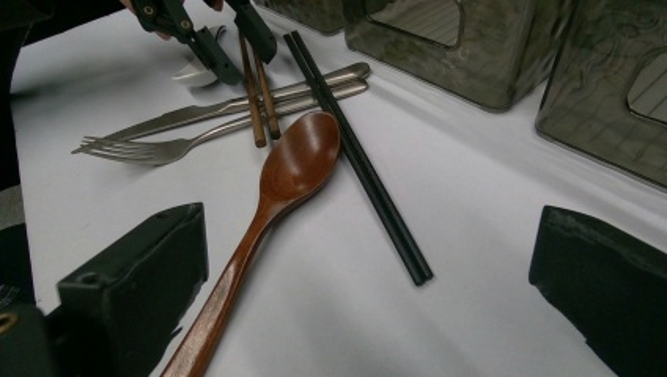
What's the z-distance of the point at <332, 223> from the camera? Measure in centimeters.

About 17 centimeters

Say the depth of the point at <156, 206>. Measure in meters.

About 0.20 meters

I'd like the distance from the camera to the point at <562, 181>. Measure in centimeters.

About 17 centimeters

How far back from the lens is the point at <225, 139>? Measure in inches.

About 9 inches

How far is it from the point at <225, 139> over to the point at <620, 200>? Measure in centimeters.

About 22 centimeters

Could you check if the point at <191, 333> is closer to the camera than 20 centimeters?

Yes

